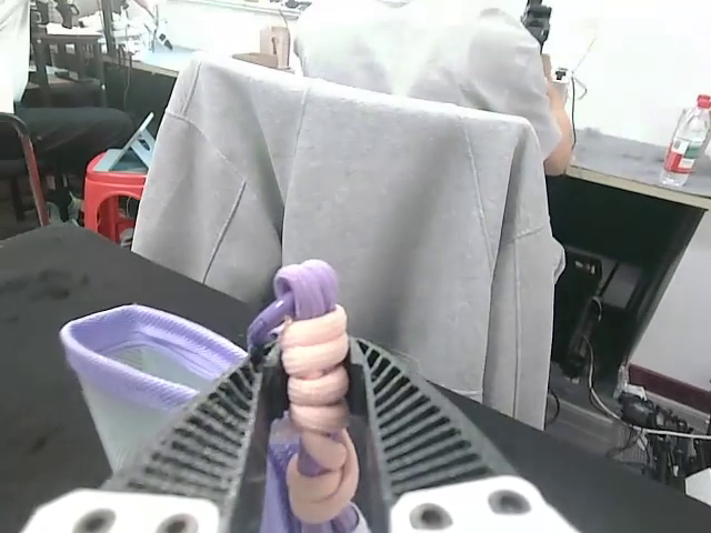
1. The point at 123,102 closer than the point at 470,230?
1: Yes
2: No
2
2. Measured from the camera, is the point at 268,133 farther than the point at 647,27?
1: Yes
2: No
2
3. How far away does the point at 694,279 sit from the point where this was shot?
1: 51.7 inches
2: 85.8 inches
1
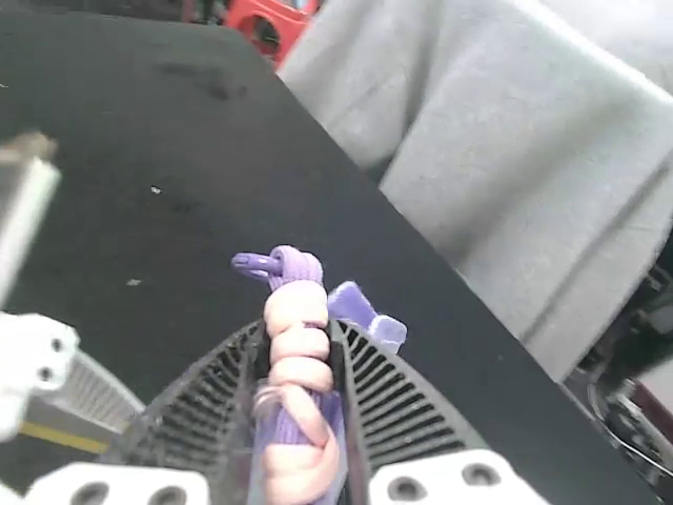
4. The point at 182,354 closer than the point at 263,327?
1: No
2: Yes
1
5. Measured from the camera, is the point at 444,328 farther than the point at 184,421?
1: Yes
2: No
1
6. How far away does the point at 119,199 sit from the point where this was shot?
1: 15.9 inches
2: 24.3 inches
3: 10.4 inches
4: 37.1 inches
1
